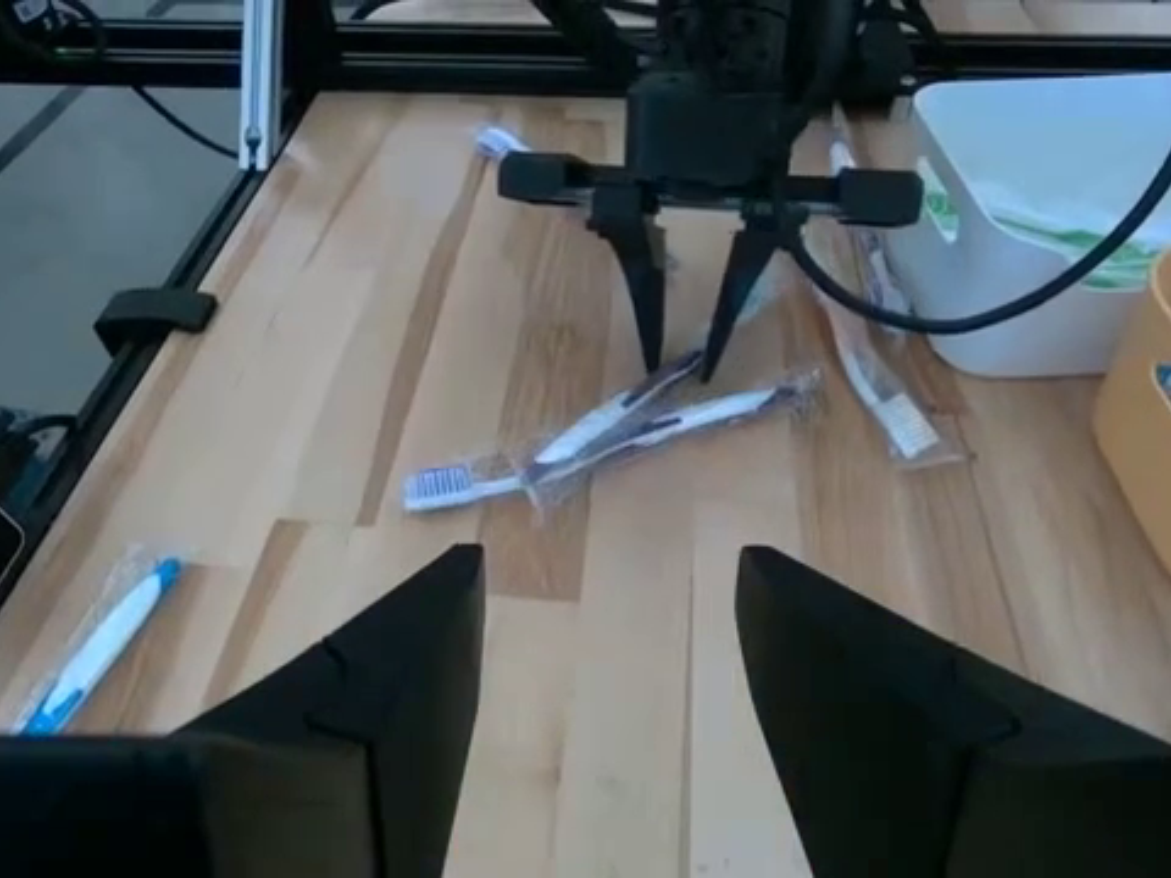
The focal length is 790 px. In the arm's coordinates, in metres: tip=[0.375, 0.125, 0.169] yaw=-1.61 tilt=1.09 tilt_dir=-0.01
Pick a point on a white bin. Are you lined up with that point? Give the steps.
White bin: pixel (1055, 142)
Going straight down, the gripper lands: below the image
Error right in the image ≈ 0.252 m
Error up in the image ≈ 0.332 m
Image right, in the arm's axes = (cos(yaw), sin(yaw)) = (cos(-1.61), sin(-1.61)) = (-0.039, -0.999)
Image up, in the arm's axes = (-sin(yaw), cos(yaw)) = (0.999, -0.039)
Move = error right × image right + error up × image up = 0.252 × (-0.039, -0.999) + 0.332 × (0.999, -0.039) = (0.322, -0.265) m
New position = tip + move = (0.375, 0.125) + (0.322, -0.265) = (0.697, -0.140) m
Distance to move = √(0.322² + (-0.265)²) = 0.417 m
Lined up (within 0.02 m)? 0.417 ≥ 0.02, so no
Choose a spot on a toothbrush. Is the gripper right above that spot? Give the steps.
Toothbrush: pixel (128, 618)
Going straight down, the gripper lands: below the image
Error right in the image ≈ -0.176 m
Error up in the image ≈ 0.091 m
Image right, in the arm's axes = (cos(yaw), sin(yaw)) = (cos(-1.61), sin(-1.61)) = (-0.039, -0.999)
Image up, in the arm's axes = (-sin(yaw), cos(yaw)) = (0.999, -0.039)
Move = error right × image right + error up × image up = -0.176 × (-0.039, -0.999) + 0.091 × (0.999, -0.039) = (0.098, 0.172) m
New position = tip + move = (0.375, 0.125) + (0.098, 0.172) = (0.473, 0.297) m
Distance to move = √(0.098² + 0.172²) = 0.198 m
Lined up (within 0.02 m)? 0.198 ≥ 0.02, so no
